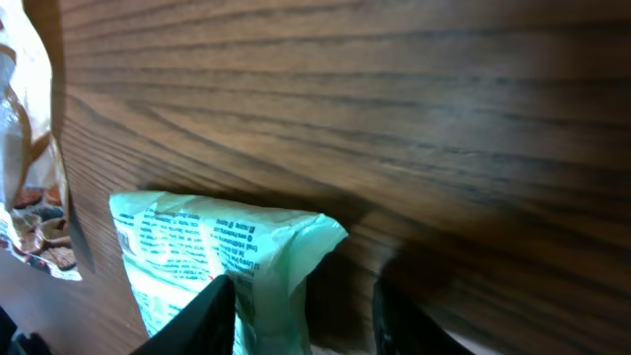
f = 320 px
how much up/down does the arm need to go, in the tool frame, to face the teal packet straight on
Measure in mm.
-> up 8 mm
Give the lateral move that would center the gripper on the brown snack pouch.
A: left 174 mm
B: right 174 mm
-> A
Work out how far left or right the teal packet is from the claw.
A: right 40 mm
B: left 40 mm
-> B
